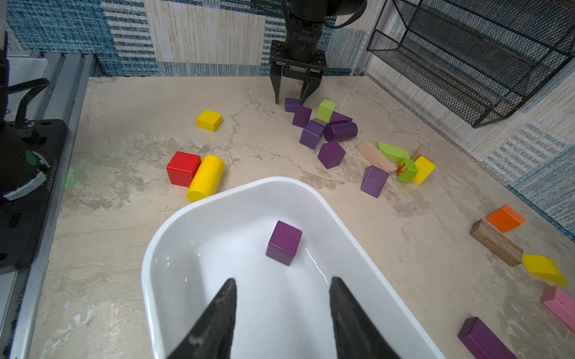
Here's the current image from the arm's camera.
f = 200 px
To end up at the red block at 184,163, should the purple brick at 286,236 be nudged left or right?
Left.

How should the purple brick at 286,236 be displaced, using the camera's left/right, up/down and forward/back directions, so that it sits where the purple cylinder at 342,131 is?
Right by 10.5 cm, up by 13.8 cm and forward by 15.9 cm.

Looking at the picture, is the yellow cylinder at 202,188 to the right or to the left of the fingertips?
Left.

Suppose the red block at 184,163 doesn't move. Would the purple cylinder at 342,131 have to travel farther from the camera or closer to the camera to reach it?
Closer.

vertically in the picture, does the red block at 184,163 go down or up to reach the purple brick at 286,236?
Down.

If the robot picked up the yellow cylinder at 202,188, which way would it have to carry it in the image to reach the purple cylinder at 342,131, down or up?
Up.

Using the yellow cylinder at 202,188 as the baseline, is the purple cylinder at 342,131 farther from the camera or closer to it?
Farther.

